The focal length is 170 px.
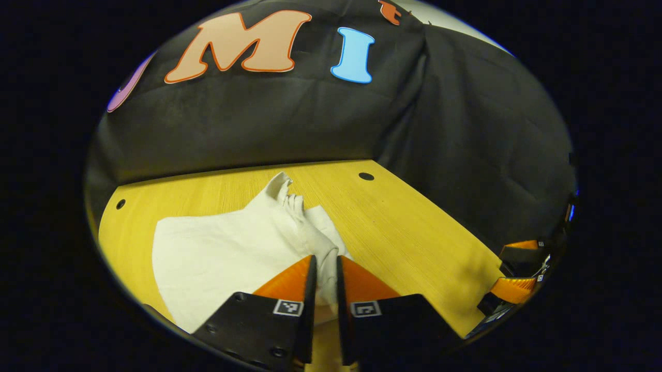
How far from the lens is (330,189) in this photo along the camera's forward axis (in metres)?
0.428

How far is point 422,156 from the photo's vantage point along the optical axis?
0.651 m

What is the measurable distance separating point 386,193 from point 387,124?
1.056 feet

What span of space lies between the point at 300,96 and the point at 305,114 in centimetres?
6.8

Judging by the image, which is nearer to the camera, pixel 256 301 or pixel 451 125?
pixel 256 301

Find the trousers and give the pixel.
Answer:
(227, 253)

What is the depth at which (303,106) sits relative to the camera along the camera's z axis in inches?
15.95

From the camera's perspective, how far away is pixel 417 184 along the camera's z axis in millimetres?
708

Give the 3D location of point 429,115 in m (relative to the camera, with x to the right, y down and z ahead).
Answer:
(0.434, -0.368, 0.563)

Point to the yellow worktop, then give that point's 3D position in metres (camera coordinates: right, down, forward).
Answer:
(403, 232), at (0.160, 0.108, 0.327)

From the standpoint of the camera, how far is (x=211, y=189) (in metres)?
0.341

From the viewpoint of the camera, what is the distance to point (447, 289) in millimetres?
198

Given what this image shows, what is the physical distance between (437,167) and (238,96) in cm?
77.5

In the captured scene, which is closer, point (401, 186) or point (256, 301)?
point (256, 301)

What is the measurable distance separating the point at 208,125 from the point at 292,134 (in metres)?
0.243

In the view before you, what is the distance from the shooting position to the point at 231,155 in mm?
390

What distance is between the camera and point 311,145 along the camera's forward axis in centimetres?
50.2

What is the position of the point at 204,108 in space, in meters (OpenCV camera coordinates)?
(-0.303, -0.221, 0.262)

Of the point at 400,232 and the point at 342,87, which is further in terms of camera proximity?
the point at 342,87
